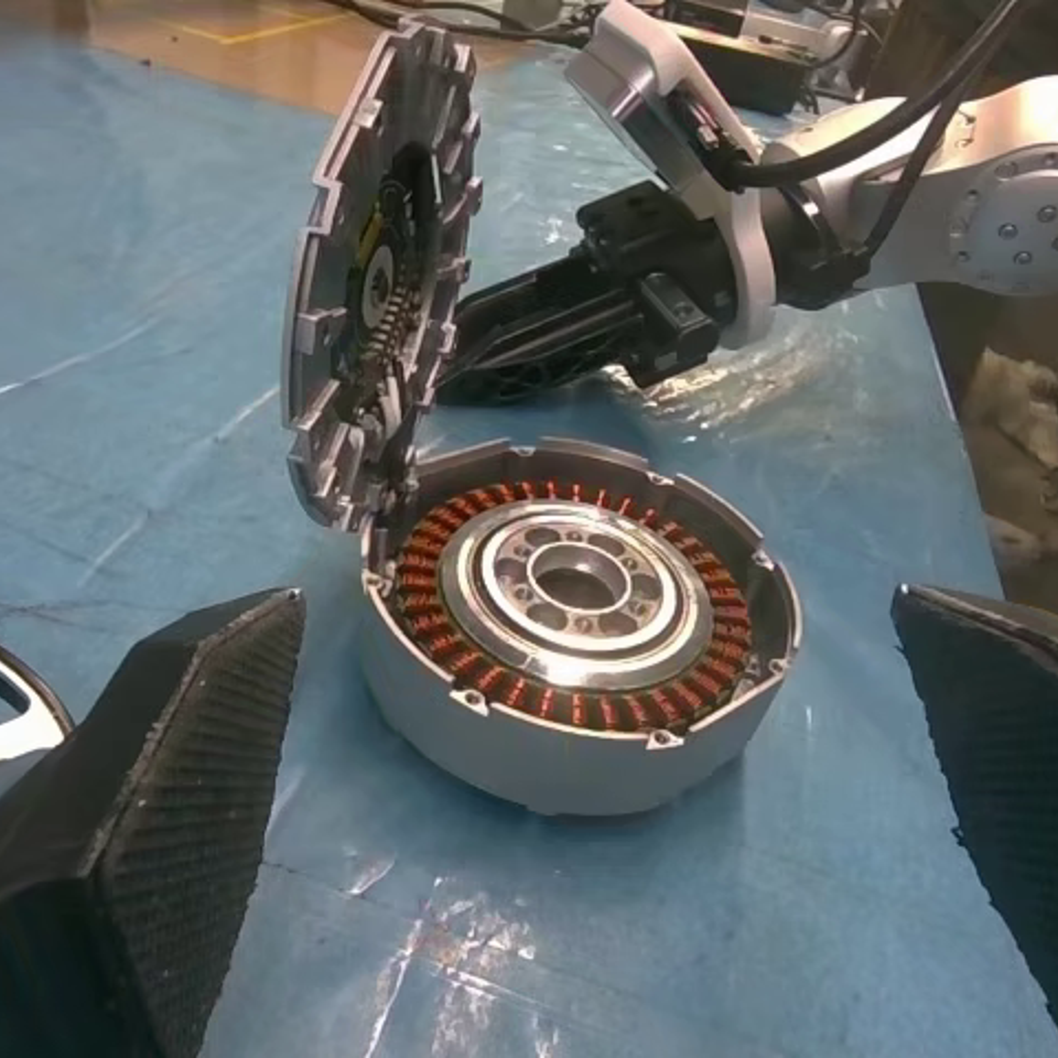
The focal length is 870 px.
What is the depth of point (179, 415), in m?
0.255
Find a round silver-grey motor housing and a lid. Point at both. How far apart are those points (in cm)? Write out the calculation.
Round silver-grey motor housing: at (576, 611), depth ≈ 17.8 cm
Lid: at (380, 258), depth ≈ 16.1 cm
Difference across the image ≈ 7.7 cm
Depth difference = 17.8 − 16.1 = 1.7 cm
Total distance = √(difference across the image² + depth difference²) = √(7.7² + 1.7²) = 7.9 cm
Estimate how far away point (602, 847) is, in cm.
16.5
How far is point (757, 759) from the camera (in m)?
0.188
